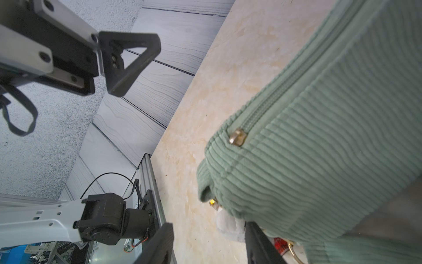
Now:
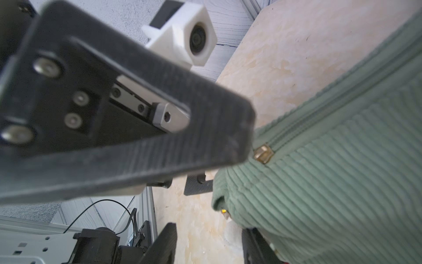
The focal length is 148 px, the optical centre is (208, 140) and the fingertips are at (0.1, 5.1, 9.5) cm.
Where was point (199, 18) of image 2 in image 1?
out of view
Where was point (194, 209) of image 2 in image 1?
[191, 172]
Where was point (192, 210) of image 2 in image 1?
[189, 173]
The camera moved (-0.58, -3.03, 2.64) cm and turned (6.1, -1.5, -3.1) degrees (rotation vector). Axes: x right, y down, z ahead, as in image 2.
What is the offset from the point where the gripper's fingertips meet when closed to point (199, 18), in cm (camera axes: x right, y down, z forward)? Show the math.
In image 1: out of view, so can't triangulate
Estimated depth ≈ 10.4 cm
Right of the camera ≈ -0.6 cm
Down from the camera ≈ -8.0 cm
From the fingertips = (right, down, depth) - fingertips = (-0.6, -8.0, 10.4) - (0.1, 5.1, 9.5) = (-0.7, -13.1, 0.9) cm
Is that point where the fingertips would close? no
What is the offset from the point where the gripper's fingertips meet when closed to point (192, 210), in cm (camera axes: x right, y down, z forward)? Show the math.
In image 1: (189, 173)
Lens distortion: small, but non-square pixels can throw off triangulation
Estimated depth ≈ 30.1 cm
Right of the camera ≈ -3.3 cm
Down from the camera ≈ 13.3 cm
From the fingertips = (right, down, depth) - fingertips = (-3.3, 13.3, 30.1) - (0.1, 5.1, 9.5) = (-3.4, 8.2, 20.6) cm
Is that point where the fingertips would close? no
